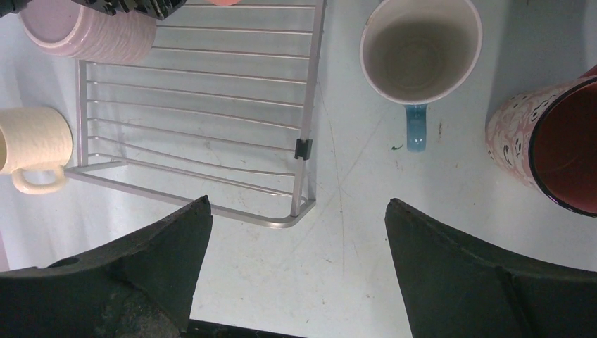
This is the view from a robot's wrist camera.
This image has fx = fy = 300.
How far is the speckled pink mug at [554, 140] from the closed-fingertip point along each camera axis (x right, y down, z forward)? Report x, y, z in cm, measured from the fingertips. (23.5, -4.3, 12.7)
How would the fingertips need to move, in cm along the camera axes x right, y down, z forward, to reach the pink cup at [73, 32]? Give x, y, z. (-20.6, -14.2, 12.5)
